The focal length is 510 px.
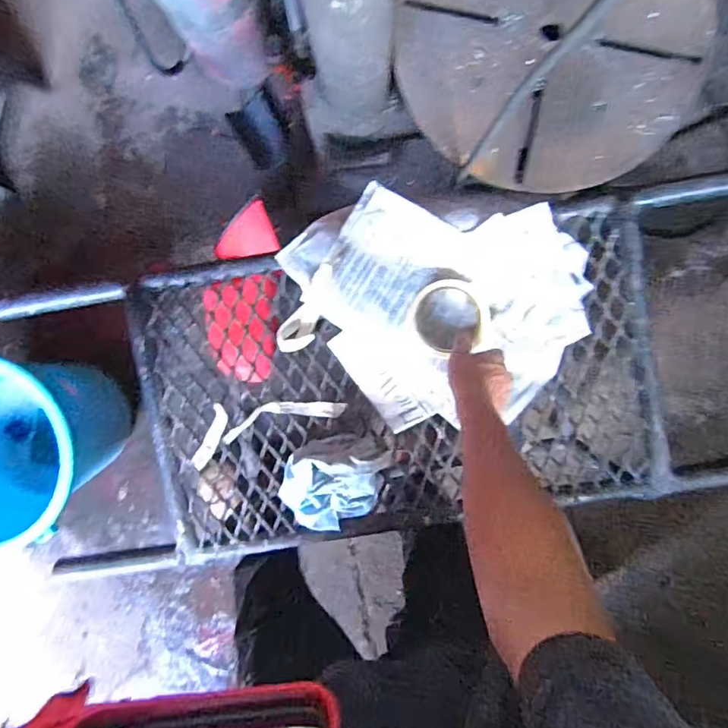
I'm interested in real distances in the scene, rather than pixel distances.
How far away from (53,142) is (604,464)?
1346 mm

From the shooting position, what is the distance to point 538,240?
63.6 cm

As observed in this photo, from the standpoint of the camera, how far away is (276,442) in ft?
2.262

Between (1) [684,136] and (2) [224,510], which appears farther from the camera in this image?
(1) [684,136]

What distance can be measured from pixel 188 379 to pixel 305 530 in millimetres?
258

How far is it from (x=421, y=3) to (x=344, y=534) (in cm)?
70.4

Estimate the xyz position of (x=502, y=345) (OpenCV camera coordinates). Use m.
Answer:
(0.177, -0.025, 0.643)

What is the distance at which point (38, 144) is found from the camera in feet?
3.879

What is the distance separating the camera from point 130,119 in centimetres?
116.5

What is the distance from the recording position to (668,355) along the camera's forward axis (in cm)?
124.9

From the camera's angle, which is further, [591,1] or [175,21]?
[175,21]

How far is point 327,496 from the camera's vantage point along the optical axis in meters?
0.670

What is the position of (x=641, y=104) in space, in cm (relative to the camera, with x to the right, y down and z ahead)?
(35.3, -33.2, 63.0)

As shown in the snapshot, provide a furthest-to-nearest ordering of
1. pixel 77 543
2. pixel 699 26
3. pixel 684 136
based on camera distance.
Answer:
1. pixel 77 543
2. pixel 684 136
3. pixel 699 26

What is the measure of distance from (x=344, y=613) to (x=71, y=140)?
1311 mm

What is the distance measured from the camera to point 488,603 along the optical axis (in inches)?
14.04

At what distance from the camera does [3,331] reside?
3.967 feet

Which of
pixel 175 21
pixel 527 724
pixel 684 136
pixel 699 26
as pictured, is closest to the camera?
pixel 527 724

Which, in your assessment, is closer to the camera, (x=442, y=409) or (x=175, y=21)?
(x=442, y=409)

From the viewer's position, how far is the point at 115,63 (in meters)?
1.128

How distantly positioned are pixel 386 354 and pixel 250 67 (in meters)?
0.770

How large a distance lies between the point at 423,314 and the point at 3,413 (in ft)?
3.074

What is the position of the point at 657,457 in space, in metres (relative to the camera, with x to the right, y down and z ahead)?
(0.386, 0.121, 0.670)
